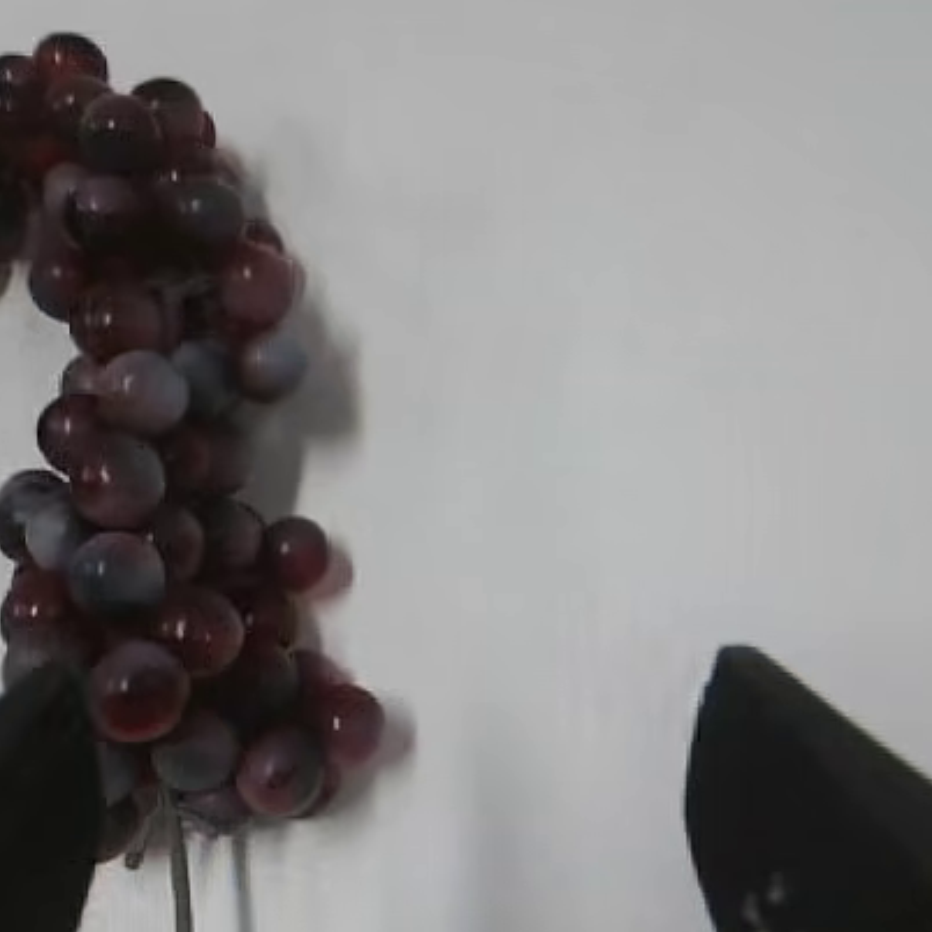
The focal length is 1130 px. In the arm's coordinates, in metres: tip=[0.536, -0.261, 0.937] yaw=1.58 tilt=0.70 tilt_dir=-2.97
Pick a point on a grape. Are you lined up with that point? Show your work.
Grape: at (137, 682)
Where the gripper would land if it went straight down: (476, 790)
Offset right in the picture ≈ -0.061 m
Offset up in the picture ≈ 0.019 m
Picture right, in the arm's axes = (cos(yaw), sin(yaw)) = (cos(1.58), sin(1.58)) = (-0.009, 1.000)
Picture up, in the arm's axes = (-sin(yaw), cos(yaw)) = (-1.000, -0.009)
Move = offset right × picture right + offset up × picture up = -0.061 × (-0.009, 1.000) + 0.019 × (-1.000, -0.009) = (-0.018, -0.061) m
Target = tip + move = (0.536, -0.261) + (-0.018, -0.061) = (0.518, -0.322) m
Distance to move = √((-0.018)² + (-0.061)²) = 0.064 m
Lined up (within 0.02 m)? 0.064 ≥ 0.02, so no
